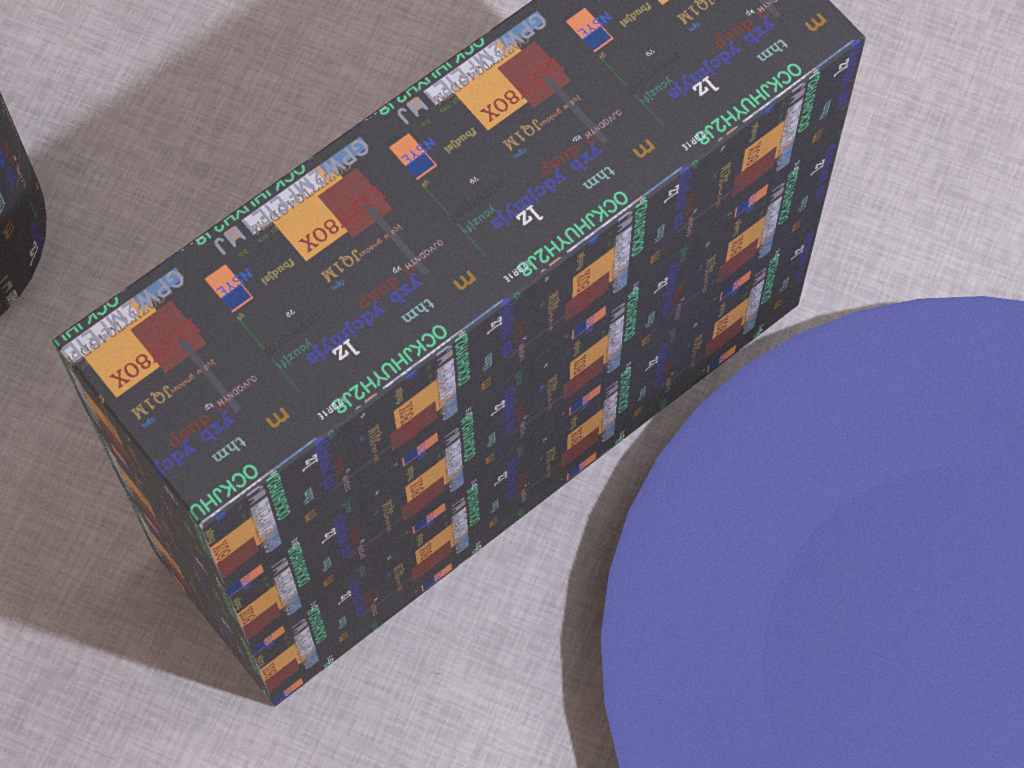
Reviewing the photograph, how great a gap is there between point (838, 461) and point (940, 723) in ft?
0.270

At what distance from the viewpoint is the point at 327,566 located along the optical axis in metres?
0.634

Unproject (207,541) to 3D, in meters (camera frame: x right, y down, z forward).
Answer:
(-0.070, 0.036, 0.559)

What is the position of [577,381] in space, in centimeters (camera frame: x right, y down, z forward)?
(1.8, -0.1, 65.6)

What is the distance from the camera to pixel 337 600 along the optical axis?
0.664m

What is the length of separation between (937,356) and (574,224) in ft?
0.615

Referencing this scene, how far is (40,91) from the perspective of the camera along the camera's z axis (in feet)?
2.556

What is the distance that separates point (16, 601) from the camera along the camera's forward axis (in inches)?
28.23

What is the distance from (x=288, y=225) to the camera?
1.894ft

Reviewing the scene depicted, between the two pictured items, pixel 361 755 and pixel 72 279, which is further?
pixel 72 279

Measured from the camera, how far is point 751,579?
710 millimetres

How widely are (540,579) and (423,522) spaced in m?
0.068

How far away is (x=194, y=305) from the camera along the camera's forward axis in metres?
0.570

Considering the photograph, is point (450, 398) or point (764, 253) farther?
point (764, 253)

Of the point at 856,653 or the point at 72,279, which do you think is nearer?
the point at 856,653

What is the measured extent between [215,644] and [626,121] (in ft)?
0.718

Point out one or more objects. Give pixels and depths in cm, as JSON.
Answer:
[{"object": "box", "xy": [462, 307], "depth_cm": 56.9}]

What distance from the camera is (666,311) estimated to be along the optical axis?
26.01 inches
